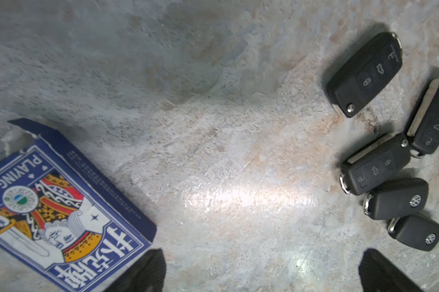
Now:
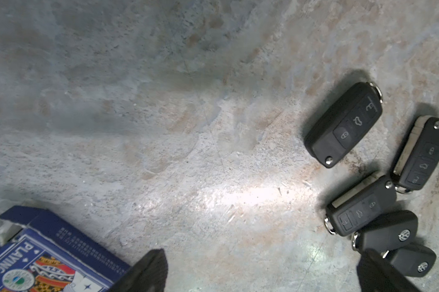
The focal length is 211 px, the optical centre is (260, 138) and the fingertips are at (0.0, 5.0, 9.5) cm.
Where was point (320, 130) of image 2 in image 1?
[344, 74]
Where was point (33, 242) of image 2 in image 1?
[42, 155]
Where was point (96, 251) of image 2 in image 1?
[105, 183]
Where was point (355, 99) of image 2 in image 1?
[379, 45]
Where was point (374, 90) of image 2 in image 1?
[396, 41]
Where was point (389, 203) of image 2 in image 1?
[403, 164]
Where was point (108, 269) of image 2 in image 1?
[117, 203]
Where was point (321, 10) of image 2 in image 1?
out of view
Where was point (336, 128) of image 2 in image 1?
[360, 72]
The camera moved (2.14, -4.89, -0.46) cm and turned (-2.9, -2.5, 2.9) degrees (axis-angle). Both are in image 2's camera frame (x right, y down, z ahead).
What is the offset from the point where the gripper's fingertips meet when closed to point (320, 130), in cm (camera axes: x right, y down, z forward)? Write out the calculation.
Same point in image 1: (344, 74)
Lens distortion: small
With the camera's turn undone = (344, 74) rotated by (2.9, 2.5, -2.9) degrees = (353, 56)
Shift in y = 56 − 130 = -74 px
Pixels from centre = 56 − 138 = -82 px
Depth = (focal length × move down − pixels from centre × move ahead) ÷ shift = (211 × (-4.89) − (-82) × (-0.46)) ÷ (-74) = (-1031.79 − 37.72) ÷ (-74) = -1069.51 ÷ (-74) = 14.5 cm
Right of the camera = (x − centre x) × depth ÷ focal length = (320 − 260) × 14.5 ÷ 211 = 4.1 cm
Down from the camera = (y − centre y) × depth ÷ focal length = (130 − 138) × 14.5 ÷ 211 = -0.5 cm
From the fingertips = (right, down, depth) − fingertips = (4.1, -0.5, 14.5) − (0.0, 5.0, 9.5) = (4.1, -5.5, 5.0) cm
Between the fingers? no
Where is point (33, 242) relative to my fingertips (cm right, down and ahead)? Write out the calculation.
Same point in image 1: (42, 155)
Lens distortion: small
With the camera's turn undone = (42, 155) rotated by (2.9, 2.5, -2.9) degrees = (62, 154)
Shift in y = 154 − 242 = -88 px
Pixels from centre = 154 − 138 = 16 px
Depth = (focal length × move down − pixels from centre × move ahead) ÷ shift = (211 × (-4.89) − 16 × (-0.46)) ÷ (-88) = (-1031.79 − (-7.36)) ÷ (-88) = -1024.43 ÷ (-88) = 11.6 cm
Right of the camera ≈ -12.6 cm
Down from the camera ≈ 5.4 cm
From the fingertips = (right, down, depth) − fingertips = (-12.6, 5.4, 11.6) − (0.0, 5.0, 9.5) = (-12.6, 0.4, 2.1) cm
Between the fingers? no
